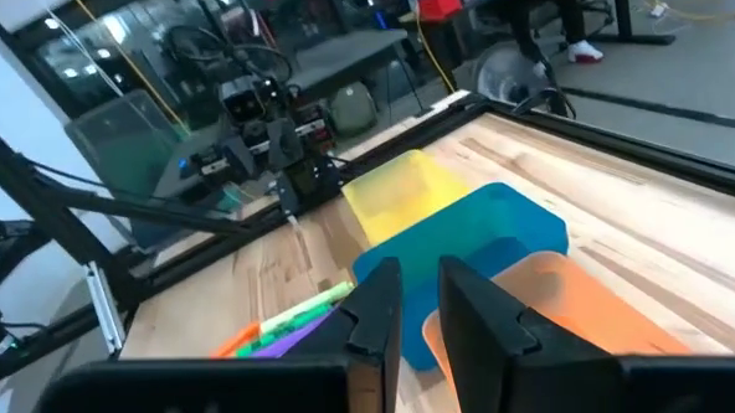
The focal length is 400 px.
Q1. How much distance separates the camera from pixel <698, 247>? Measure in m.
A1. Its depth is about 0.34 meters.

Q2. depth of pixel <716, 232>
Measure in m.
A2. Close to 0.34 meters.

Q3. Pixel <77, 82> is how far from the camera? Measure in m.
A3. 2.89 meters or so.

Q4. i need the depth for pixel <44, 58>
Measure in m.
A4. That's 2.80 meters.

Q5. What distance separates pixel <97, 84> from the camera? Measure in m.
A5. 2.92 meters.

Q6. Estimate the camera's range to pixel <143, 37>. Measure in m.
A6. Pixel <143, 37> sits about 2.81 meters away.

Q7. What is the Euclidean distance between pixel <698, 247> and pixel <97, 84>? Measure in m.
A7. The distance is about 3.51 meters.

